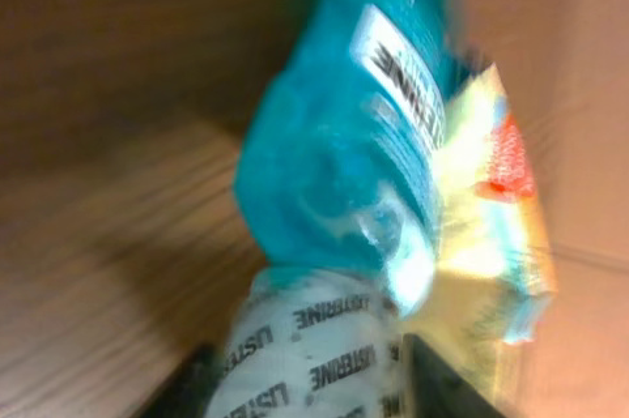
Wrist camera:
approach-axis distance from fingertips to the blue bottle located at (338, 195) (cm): 3.3
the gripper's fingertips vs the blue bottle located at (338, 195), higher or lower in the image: lower
